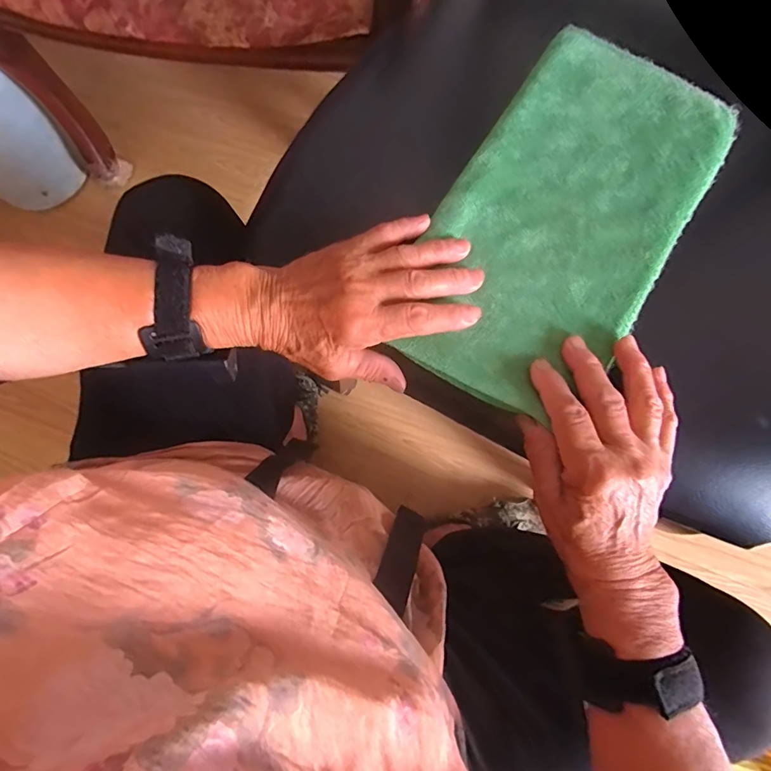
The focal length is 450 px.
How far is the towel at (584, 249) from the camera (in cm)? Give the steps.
Endpoints: (650, 62), (465, 392)
Real span ≈ 28.1 cm
Apparent span = √((650 − 465)² + (392 − 62)²) = 378 px
Depth = focal length × real span / apparent span = 450 × 28.1 / 378 = 33.5 cm
